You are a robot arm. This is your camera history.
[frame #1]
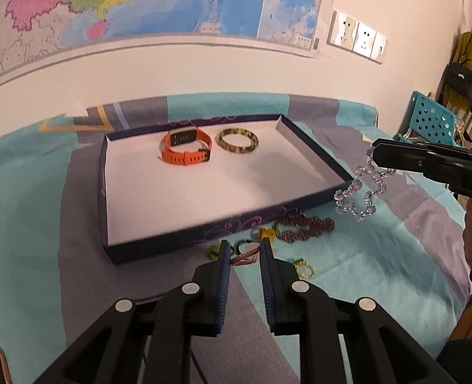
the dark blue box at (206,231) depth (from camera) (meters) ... 0.19
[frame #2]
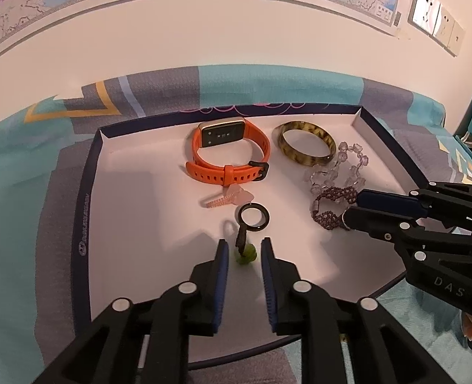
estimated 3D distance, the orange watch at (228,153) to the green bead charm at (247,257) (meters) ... 0.10
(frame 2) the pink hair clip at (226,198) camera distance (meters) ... 0.16
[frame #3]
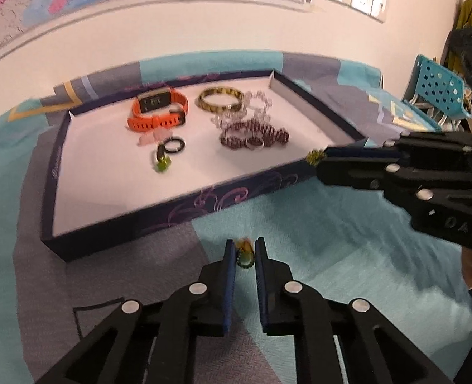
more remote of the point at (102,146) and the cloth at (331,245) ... point at (102,146)
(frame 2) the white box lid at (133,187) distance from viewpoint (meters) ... 0.16
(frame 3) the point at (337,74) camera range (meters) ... 0.42
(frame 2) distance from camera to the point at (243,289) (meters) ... 0.13
